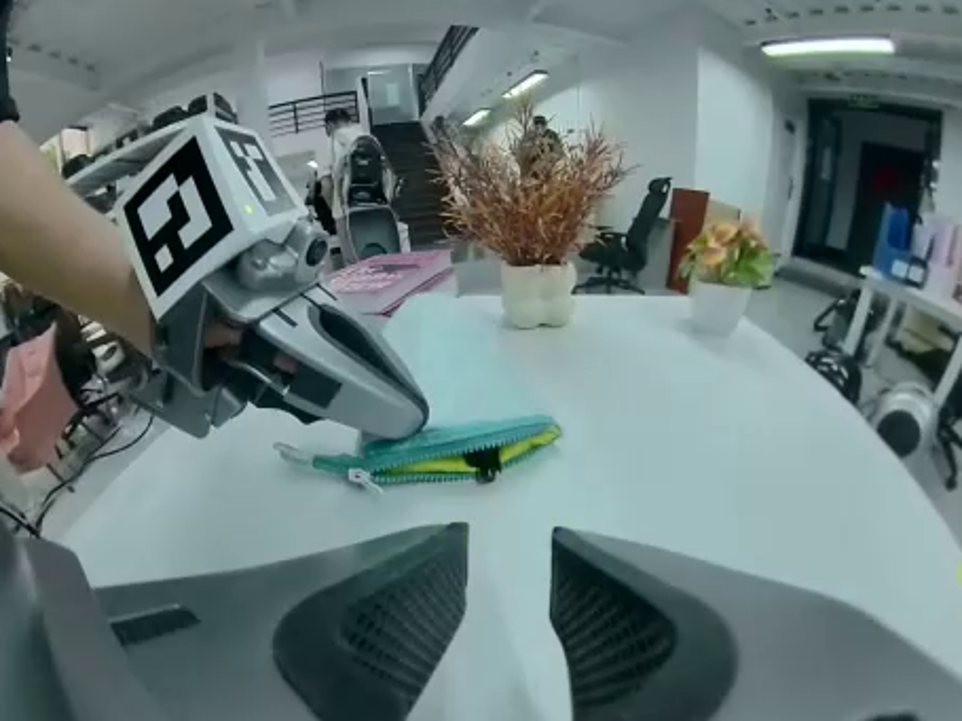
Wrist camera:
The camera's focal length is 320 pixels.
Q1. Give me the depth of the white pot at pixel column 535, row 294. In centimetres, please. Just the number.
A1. 38.1

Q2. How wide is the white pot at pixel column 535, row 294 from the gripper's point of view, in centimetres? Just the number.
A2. 8.7

